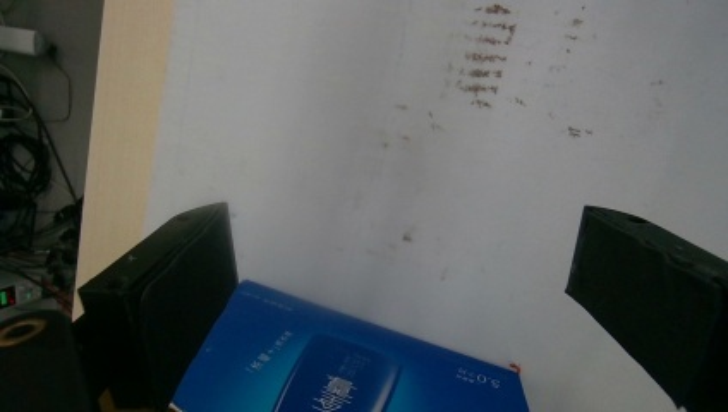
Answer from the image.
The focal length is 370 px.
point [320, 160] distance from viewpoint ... 30.9 cm
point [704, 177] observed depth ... 25.2 cm
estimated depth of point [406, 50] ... 28.3 cm
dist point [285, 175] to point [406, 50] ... 14.0 cm
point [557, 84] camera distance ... 26.3 cm
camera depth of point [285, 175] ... 31.8 cm
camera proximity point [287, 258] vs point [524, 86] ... point [524, 86]
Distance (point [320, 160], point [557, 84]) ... 18.6 cm
